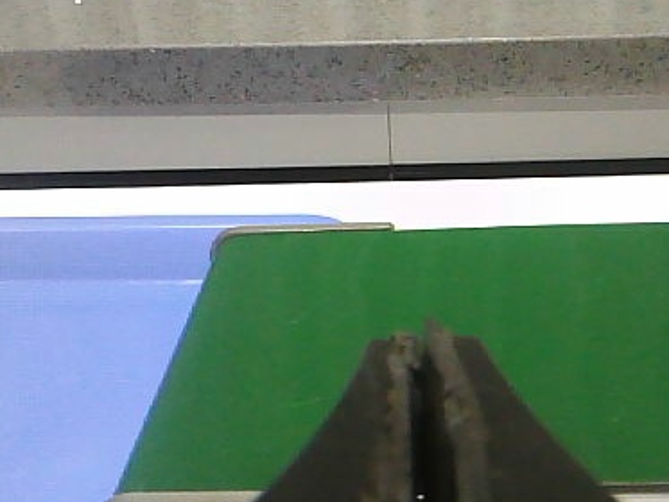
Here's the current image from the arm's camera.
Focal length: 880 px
Is the point at (101, 225) or is the point at (547, 257) the farther one from the camera? Reply in plain English.
My answer is the point at (101, 225).
Is the point at (149, 90) or is the point at (307, 253) the farther one from the camera? Reply in plain English.
My answer is the point at (149, 90).
Is the point at (43, 49) or is the point at (556, 271) the farther one from the camera? Reply in plain English.
My answer is the point at (43, 49).
In this picture, how far from the camera is the point at (65, 223)? Reply in plain English.
Around 49.3 cm.
How far from the point at (43, 49) is the point at (65, 223)? Reply in plain English.
Approximately 13.0 cm.
